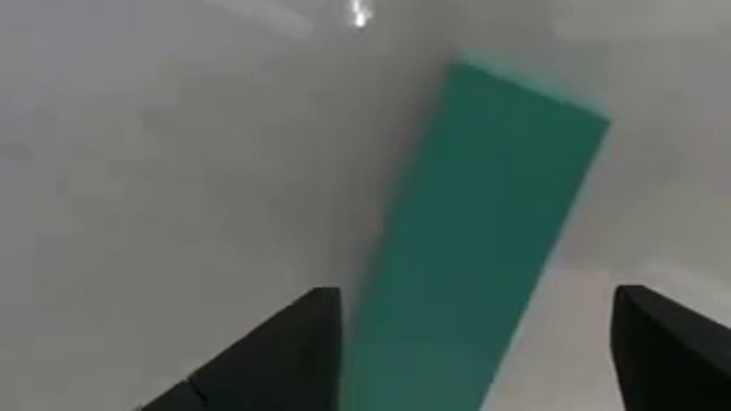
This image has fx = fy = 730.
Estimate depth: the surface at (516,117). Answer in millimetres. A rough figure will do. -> 109
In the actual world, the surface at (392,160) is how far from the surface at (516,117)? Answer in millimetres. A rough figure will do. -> 26
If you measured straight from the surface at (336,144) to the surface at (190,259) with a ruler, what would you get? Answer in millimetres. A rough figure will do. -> 36
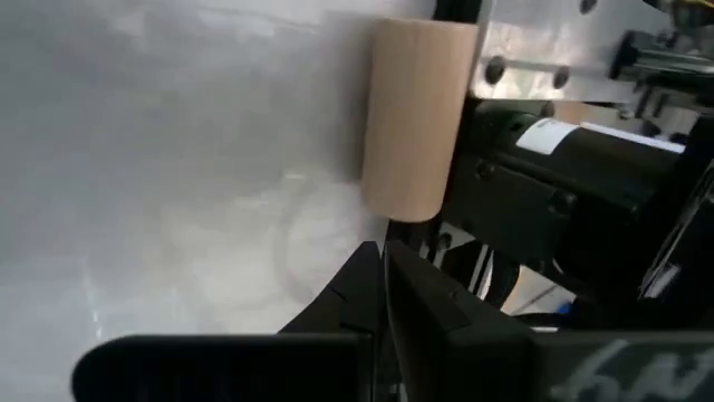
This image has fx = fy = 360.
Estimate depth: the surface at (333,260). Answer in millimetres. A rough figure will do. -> 155
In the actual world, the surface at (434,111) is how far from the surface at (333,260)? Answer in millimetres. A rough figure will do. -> 74
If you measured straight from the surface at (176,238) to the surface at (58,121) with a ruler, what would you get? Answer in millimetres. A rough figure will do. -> 43
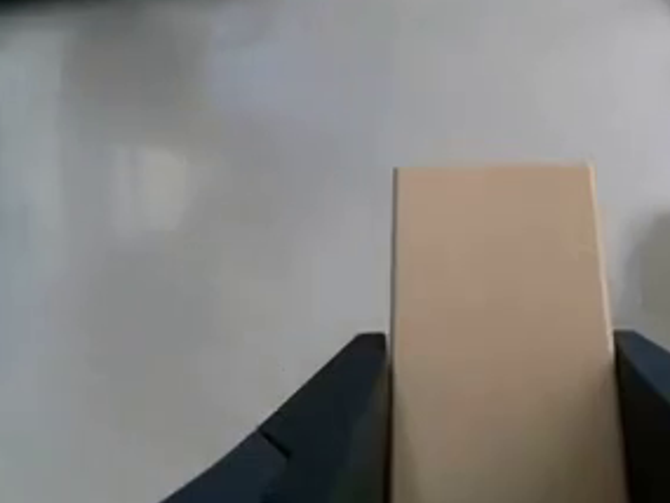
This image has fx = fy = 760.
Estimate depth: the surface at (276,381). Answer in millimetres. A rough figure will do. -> 355
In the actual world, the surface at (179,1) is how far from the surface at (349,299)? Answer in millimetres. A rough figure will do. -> 233
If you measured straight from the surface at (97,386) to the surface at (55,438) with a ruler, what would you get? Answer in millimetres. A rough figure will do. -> 27
